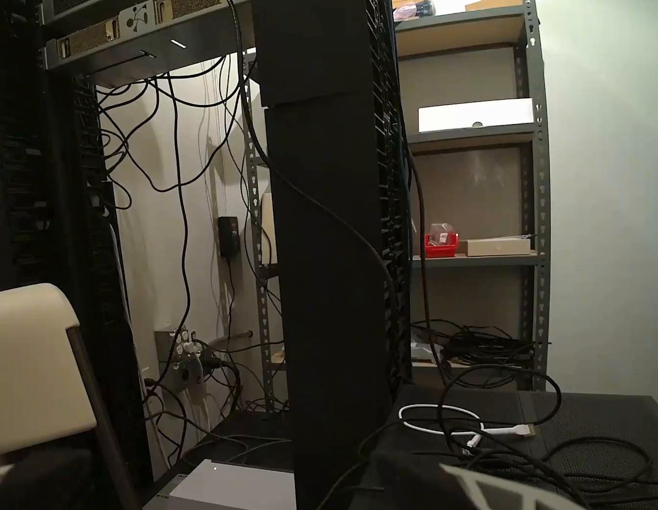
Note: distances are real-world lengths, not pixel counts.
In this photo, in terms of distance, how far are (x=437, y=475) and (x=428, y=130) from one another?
62.07 inches

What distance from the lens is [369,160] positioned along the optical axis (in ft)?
1.986

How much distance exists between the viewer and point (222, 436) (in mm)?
1285

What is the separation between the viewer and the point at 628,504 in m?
0.379

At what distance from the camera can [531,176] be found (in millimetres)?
1739

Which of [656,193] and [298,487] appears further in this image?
[656,193]

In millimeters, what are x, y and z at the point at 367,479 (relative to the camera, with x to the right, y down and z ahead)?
(42, 207, 432)

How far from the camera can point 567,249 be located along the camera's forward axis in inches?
68.58

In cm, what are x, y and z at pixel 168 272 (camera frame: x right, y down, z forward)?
(-51.4, 4.4, 152.2)

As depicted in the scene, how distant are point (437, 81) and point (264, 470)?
1.412 m

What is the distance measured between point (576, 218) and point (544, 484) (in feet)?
4.934

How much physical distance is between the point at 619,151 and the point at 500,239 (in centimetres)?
57.3

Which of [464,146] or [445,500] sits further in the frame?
[464,146]

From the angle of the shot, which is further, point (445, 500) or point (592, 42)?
point (592, 42)

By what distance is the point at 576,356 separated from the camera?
1.759 meters

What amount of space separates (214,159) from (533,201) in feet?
3.681

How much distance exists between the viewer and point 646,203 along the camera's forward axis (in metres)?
1.674

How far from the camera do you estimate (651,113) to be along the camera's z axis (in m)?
1.651

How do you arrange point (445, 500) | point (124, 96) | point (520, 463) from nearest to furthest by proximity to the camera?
point (445, 500)
point (520, 463)
point (124, 96)

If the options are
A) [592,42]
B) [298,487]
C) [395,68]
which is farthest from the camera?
[592,42]

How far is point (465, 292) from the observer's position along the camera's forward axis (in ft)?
5.980

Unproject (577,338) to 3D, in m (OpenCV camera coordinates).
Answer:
(0.894, 0.283, 1.753)

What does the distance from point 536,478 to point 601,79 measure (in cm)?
165.8
